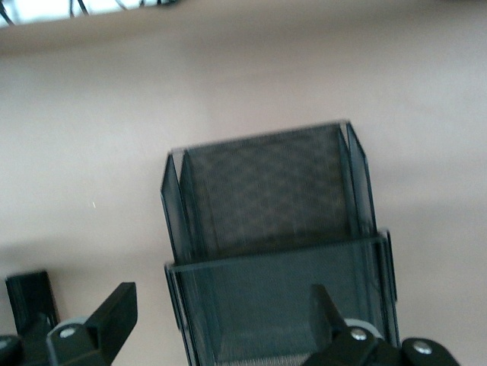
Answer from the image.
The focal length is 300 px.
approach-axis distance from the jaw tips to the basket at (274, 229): 303 mm
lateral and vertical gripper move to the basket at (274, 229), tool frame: right by 60 mm / down by 47 mm
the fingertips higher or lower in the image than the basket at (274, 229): lower
